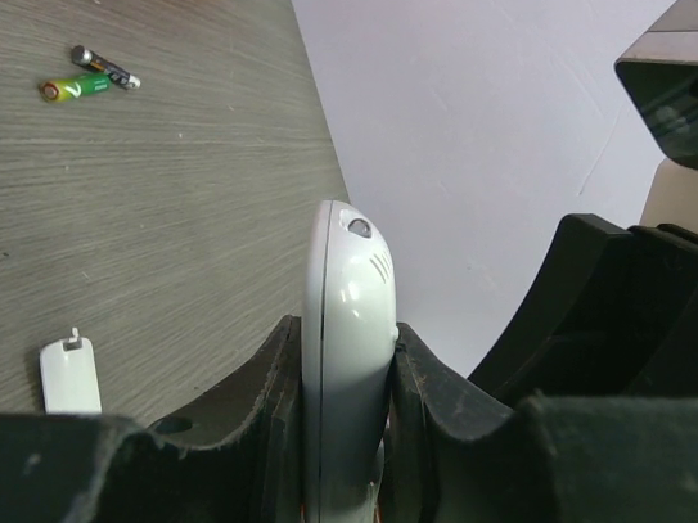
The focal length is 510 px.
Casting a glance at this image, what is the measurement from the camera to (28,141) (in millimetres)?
237

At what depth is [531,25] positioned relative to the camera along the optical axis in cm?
64.5

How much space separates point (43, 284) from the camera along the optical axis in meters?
0.23

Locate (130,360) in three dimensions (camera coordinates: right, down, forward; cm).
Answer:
(-11.3, 5.1, 26.2)

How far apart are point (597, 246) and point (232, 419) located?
0.11 metres

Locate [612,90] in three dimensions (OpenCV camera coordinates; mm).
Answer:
(337, -219, 638)

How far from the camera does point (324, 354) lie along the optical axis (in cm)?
9.9

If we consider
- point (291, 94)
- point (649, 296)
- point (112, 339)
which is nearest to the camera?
point (649, 296)

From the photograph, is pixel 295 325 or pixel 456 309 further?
pixel 456 309

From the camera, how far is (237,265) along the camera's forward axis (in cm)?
38.5

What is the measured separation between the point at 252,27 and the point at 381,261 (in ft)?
1.64

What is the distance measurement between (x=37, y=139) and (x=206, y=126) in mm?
162

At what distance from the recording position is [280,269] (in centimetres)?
45.6

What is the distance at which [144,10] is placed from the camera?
13.81 inches

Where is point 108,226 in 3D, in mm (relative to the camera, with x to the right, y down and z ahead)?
(-128, -18, 271)

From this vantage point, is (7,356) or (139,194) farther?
(139,194)

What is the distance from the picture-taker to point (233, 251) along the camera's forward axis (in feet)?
1.27

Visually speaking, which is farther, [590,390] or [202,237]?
[202,237]

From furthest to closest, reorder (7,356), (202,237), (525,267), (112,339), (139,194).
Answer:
(525,267) → (202,237) → (139,194) → (112,339) → (7,356)

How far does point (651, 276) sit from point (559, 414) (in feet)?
0.41

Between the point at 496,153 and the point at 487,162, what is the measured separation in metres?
0.02

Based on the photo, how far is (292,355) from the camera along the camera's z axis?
0.11 m

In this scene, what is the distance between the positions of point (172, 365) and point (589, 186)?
23.14 inches
